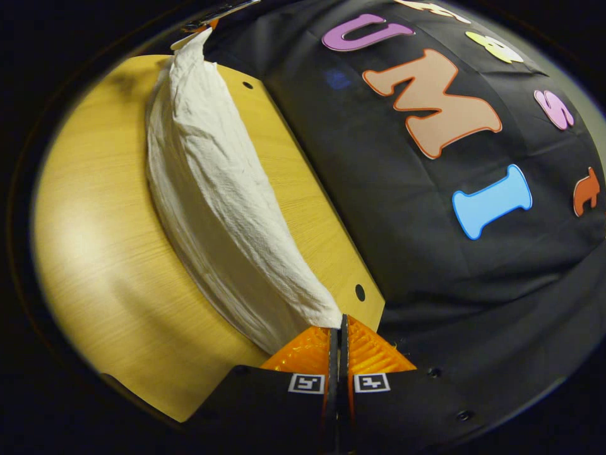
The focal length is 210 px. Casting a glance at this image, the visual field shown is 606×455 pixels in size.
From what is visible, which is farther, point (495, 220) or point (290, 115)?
point (290, 115)

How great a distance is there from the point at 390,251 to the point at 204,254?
1.736ft

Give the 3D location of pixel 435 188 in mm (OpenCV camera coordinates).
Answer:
(334, -120, 428)

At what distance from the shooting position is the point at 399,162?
1.444ft

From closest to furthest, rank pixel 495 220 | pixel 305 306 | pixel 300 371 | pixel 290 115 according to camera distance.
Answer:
1. pixel 300 371
2. pixel 305 306
3. pixel 495 220
4. pixel 290 115

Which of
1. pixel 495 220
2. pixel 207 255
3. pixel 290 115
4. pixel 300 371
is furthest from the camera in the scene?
pixel 290 115

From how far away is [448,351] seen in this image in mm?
469

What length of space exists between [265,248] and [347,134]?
48.8 centimetres

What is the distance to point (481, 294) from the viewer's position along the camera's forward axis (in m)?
0.453

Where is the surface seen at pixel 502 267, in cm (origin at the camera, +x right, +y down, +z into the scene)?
(63.5, 14.8, 39.9)

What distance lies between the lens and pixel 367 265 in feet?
2.082

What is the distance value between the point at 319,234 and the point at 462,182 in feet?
1.358

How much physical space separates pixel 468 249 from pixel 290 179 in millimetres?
563

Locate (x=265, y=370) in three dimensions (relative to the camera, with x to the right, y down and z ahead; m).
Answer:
(-0.020, 0.068, 0.065)

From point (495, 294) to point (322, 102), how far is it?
92.9 cm

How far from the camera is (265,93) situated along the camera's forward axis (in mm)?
570

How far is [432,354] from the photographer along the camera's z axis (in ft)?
1.654

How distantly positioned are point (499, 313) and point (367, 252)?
0.628m

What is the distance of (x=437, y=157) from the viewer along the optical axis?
0.397m

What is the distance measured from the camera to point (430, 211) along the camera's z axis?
45.5 centimetres

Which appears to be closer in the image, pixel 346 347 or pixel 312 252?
pixel 346 347

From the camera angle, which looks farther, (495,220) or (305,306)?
(495,220)

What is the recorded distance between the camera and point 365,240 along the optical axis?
59.3 centimetres
